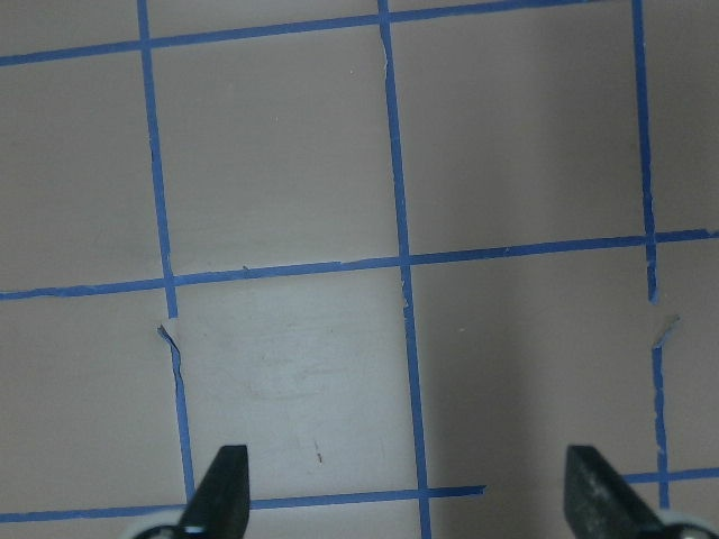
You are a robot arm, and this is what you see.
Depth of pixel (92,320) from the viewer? It's 21.1 inches away.
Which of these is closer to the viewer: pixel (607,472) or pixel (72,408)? The nearer one is pixel (607,472).
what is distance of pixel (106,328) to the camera Depth: 21.1 inches.
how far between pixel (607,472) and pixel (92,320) Around 20.9 inches.
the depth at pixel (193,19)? It's about 20.3 inches away.
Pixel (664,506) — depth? Around 20.6 inches.
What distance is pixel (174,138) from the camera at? 20.5 inches or so.
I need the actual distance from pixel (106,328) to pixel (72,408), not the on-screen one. About 3.6 inches.
